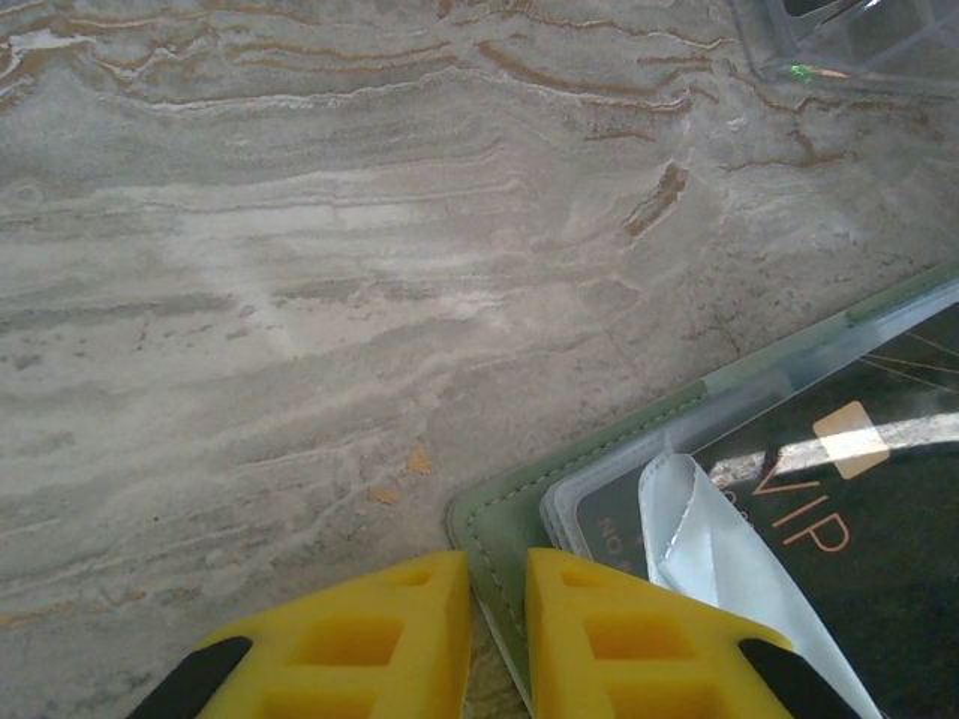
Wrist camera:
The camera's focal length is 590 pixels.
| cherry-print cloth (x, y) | not in the image |
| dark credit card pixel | (854, 517) |
